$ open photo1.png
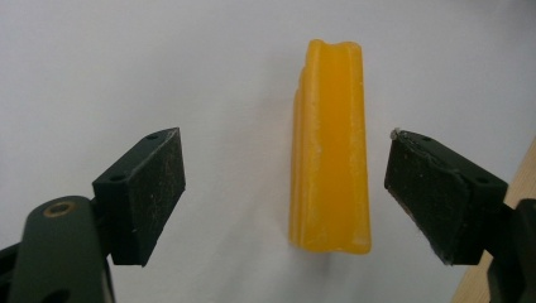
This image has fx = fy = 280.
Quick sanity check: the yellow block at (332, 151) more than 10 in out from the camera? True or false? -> False
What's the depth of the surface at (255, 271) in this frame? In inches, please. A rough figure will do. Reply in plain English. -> Measured from the camera, the surface at (255, 271) is 7 in away.
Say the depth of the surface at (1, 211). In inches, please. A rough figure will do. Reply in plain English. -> The estimated depth of the surface at (1, 211) from the camera is 7 in.
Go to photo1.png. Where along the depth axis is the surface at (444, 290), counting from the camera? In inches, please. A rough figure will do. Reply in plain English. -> Measured from the camera, the surface at (444, 290) is 7 in away.
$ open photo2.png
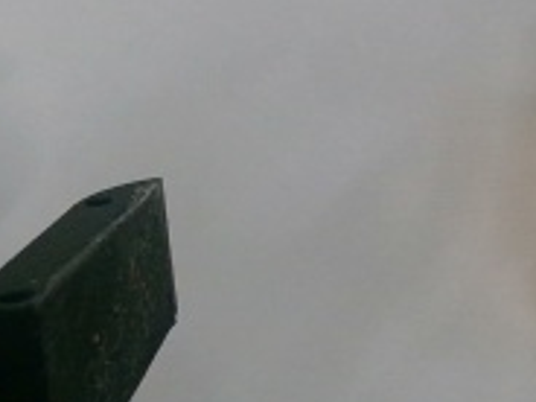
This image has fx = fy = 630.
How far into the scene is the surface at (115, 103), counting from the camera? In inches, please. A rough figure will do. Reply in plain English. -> From the viewpoint of this photo, the surface at (115, 103) is 10 in away.
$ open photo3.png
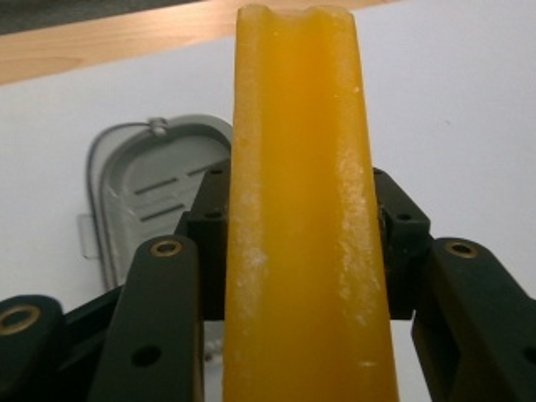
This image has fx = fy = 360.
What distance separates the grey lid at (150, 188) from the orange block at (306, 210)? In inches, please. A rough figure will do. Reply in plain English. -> The grey lid at (150, 188) and the orange block at (306, 210) are 6 in apart.
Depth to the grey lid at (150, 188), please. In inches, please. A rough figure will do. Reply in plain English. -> From the viewpoint of this photo, the grey lid at (150, 188) is 8 in away.
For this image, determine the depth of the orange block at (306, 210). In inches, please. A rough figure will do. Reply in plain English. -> The orange block at (306, 210) lies at roughly 3 in from the camera.
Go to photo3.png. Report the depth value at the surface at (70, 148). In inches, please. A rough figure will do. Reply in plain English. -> Relative to the camera, the surface at (70, 148) sits at a depth of 9 in.
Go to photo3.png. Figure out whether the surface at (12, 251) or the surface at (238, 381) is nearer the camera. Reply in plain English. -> Looking at the surface at (238, 381) and the surface at (12, 251), the camera sits closer to the surface at (238, 381).
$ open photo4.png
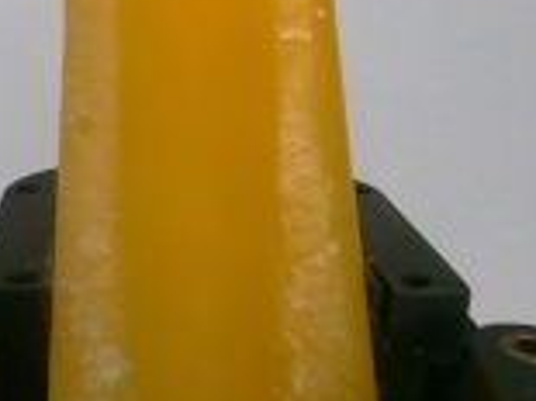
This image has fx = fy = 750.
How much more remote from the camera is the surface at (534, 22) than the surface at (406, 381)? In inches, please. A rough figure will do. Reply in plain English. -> Along the optical axis, the surface at (534, 22) is offset behind the surface at (406, 381) by 10 in.
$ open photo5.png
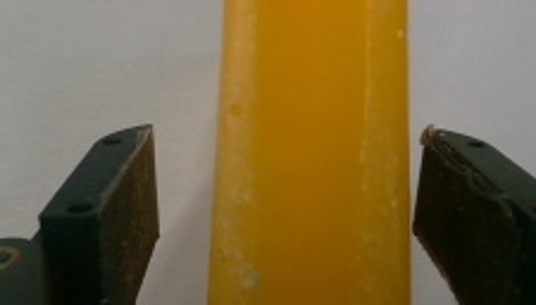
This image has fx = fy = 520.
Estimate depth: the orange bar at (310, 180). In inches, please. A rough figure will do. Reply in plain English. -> The camera depth at the orange bar at (310, 180) is 3 in.
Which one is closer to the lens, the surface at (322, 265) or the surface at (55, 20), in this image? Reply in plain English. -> Of the surface at (322, 265) and the surface at (55, 20), the lower depth value goes to the surface at (322, 265).
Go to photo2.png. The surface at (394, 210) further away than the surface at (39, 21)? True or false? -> False
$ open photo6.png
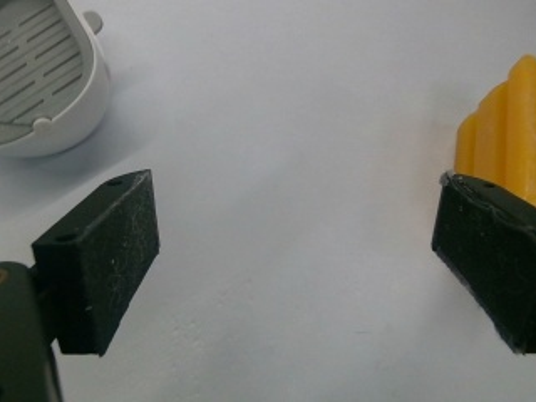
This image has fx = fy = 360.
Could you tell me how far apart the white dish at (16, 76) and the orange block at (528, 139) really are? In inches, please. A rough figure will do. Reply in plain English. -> The distance of the white dish at (16, 76) from the orange block at (528, 139) is about 12 in.
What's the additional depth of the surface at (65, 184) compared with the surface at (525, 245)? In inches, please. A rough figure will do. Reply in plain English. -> Depth-wise, the surface at (65, 184) exceeds the surface at (525, 245) by 6 in.
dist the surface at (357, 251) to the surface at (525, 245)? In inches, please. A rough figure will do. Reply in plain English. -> The estimated distance from the surface at (525, 245) to the surface at (357, 251) is 6 in.
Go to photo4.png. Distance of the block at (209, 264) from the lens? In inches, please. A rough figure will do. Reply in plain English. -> The camera is separated from the block at (209, 264) by 3 in.
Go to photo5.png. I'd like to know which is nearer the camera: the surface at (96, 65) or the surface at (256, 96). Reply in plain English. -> In the depth comparison of the surface at (96, 65) and the surface at (256, 96), the closer one is the surface at (256, 96).
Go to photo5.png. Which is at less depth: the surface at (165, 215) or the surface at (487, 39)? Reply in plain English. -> Of the surface at (165, 215) and the surface at (487, 39), the camera is closer to the surface at (165, 215).
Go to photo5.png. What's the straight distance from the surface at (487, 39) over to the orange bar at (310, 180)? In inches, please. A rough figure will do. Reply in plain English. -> Straight-line distance, the surface at (487, 39) to the orange bar at (310, 180): 4 in.
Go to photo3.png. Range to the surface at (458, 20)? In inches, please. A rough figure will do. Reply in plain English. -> The estimated depth of the surface at (458, 20) from the camera is 13 in.
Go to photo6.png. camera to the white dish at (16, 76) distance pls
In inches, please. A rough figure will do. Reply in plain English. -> Measured from the camera, the white dish at (16, 76) is 9 in away.
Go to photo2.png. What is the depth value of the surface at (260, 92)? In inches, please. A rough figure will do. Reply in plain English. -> The surface at (260, 92) is at a depth of 10 in.
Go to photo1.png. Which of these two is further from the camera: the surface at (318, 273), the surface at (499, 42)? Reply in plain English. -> As for the surface at (318, 273) and the surface at (499, 42), the farther away is the surface at (499, 42).
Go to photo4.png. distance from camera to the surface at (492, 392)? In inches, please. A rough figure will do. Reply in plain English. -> The surface at (492, 392) is at a depth of 3 in.
